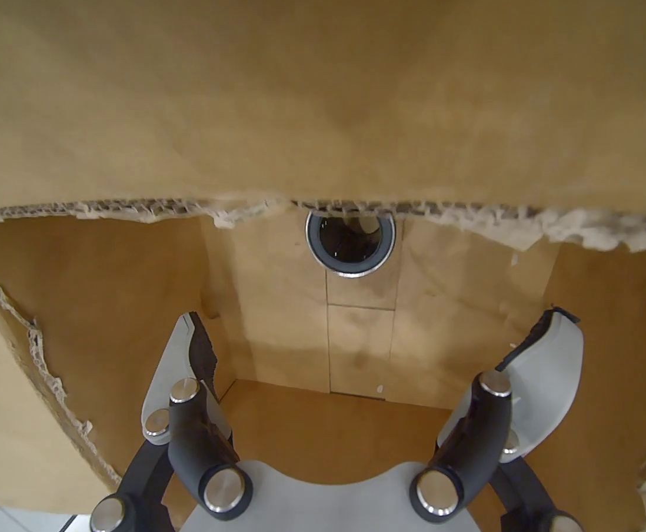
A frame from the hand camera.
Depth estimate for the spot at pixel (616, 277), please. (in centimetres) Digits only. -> 13.8
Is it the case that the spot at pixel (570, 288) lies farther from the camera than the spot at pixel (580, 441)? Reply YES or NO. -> YES
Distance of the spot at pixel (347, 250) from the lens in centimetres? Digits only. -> 17.4
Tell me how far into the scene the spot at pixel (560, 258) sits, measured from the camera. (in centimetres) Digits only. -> 19.0
